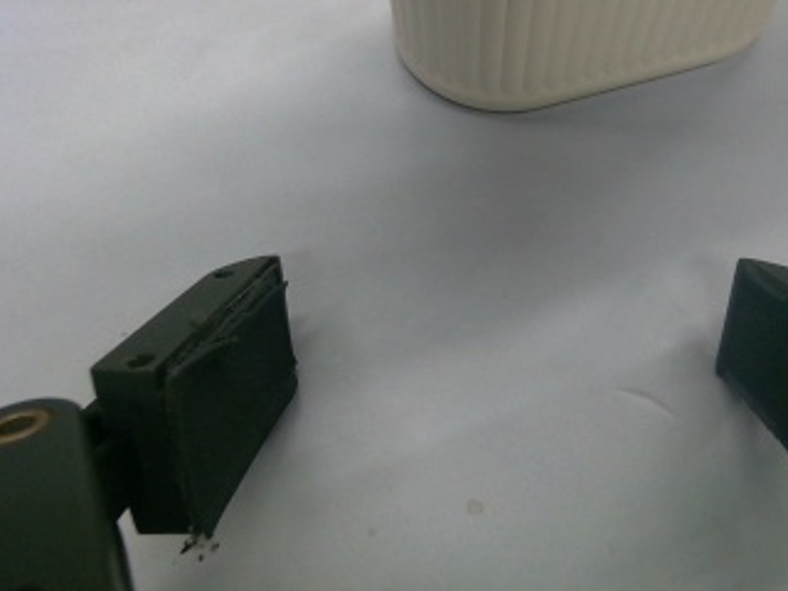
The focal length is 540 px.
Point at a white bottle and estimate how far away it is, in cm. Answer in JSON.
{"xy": [506, 55], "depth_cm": 11.4}
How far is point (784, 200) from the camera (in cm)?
11.9
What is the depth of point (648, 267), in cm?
11.2
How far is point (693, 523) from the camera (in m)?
0.09
